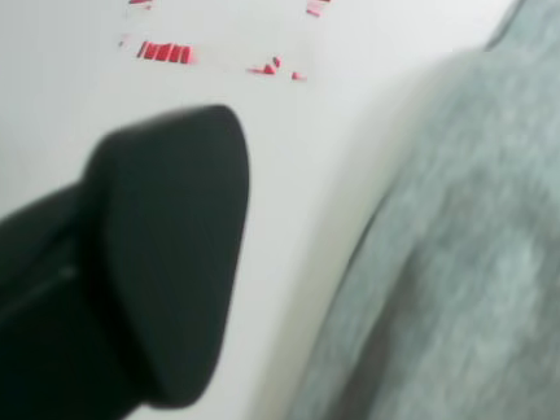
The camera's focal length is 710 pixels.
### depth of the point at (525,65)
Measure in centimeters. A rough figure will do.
28

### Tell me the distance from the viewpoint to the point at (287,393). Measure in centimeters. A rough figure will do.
27

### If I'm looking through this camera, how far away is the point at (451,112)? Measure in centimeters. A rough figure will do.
28

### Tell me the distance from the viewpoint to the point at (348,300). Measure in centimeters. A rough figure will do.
27

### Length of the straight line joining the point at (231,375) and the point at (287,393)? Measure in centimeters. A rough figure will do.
2

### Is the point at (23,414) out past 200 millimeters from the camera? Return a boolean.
false

